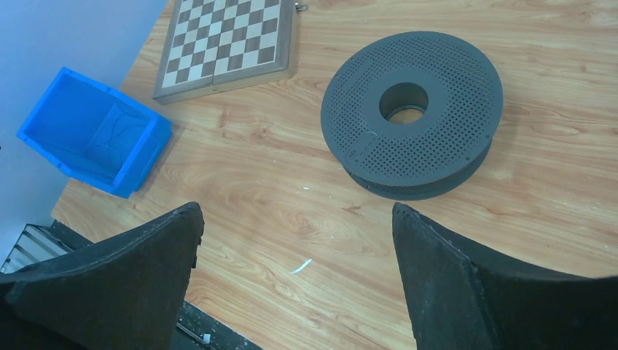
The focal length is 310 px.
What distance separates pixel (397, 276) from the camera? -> approximately 36.0 centimetres
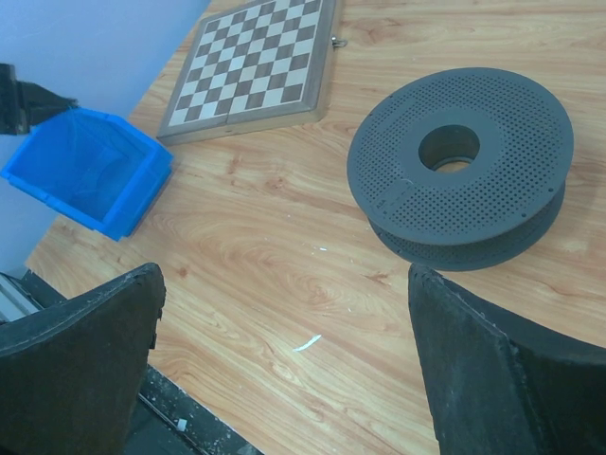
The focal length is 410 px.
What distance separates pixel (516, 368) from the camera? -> approximately 7.2 centimetres
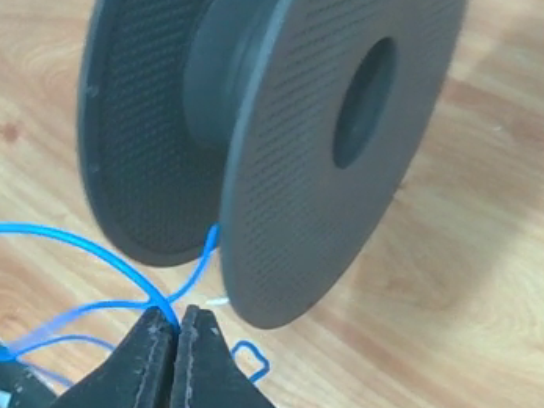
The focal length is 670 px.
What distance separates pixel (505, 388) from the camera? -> approximately 32.4 centimetres
